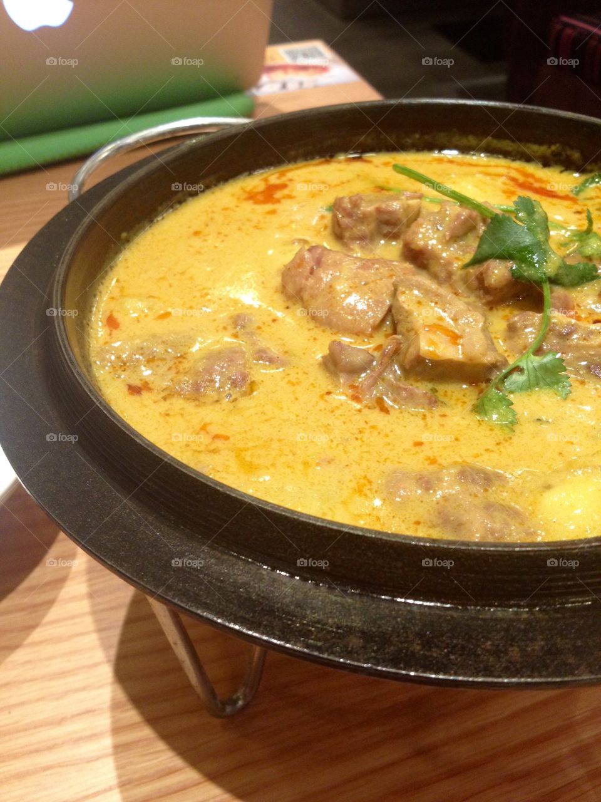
width of the green herb garnish near x=523, y=268?
=> roughly 45 millimetres
How long is the qr code near x=305, y=55 at its longest point?
=> roughly 29 millimetres
Measure the browned meat piece near x=465, y=503 for me, longest side.
=> roughly 43 millimetres
I'm wondering how far the qr code near x=305, y=55 is from the metal wire handle near x=146, y=140.
=> roughly 312 millimetres
Give the 3D distance separating the browned meat piece near x=465, y=503 and the green herb garnish near x=523, y=268.
=> roughly 96 millimetres
Given the browned meat piece near x=465, y=503 and the qr code near x=305, y=55, return the one farther from the camera.
=> the qr code
